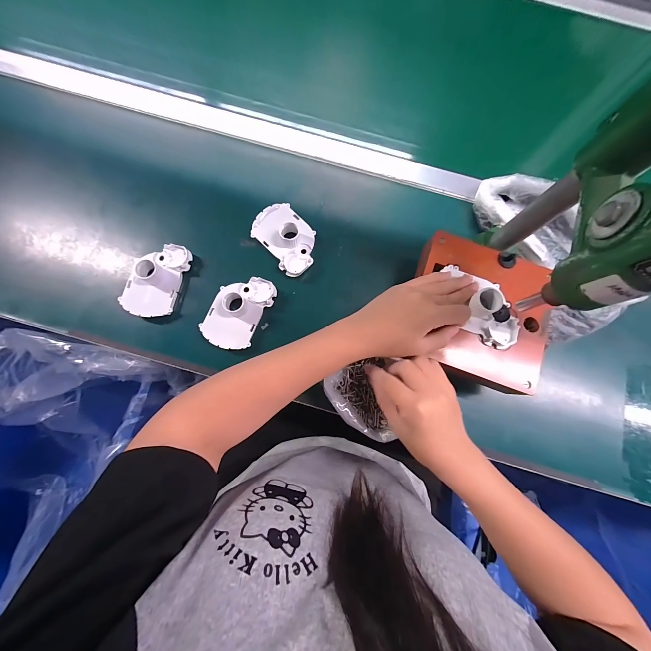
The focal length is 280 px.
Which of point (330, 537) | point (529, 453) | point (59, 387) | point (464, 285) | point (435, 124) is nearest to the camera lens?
point (330, 537)

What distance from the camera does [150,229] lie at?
1.303ft

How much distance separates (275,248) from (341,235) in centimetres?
9.7

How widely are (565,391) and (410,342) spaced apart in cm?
26.4

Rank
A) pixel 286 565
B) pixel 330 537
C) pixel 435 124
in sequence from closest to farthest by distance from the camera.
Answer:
pixel 286 565
pixel 330 537
pixel 435 124

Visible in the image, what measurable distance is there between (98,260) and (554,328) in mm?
613

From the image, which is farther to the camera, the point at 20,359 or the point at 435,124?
the point at 435,124

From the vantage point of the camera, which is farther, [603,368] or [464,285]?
[603,368]

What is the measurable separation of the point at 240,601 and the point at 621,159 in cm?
41.1

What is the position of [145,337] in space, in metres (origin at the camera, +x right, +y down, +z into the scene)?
(-0.234, 0.015, 0.366)

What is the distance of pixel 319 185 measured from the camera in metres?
0.42

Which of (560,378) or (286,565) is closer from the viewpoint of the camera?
(286,565)

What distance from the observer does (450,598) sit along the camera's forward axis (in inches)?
8.15

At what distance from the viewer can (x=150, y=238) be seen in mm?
395

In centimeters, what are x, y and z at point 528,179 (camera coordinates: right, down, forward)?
(27.7, -20.0, 38.5)

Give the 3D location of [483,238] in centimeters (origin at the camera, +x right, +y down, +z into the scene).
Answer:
(20.6, -11.4, 36.6)

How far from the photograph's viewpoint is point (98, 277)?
0.38m

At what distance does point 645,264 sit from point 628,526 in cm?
67.9

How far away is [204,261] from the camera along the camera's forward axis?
0.39 m

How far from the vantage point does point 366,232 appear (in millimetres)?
407

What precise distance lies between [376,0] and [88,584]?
1293mm

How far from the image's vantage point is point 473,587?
0.707ft

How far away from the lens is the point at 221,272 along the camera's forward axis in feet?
1.27
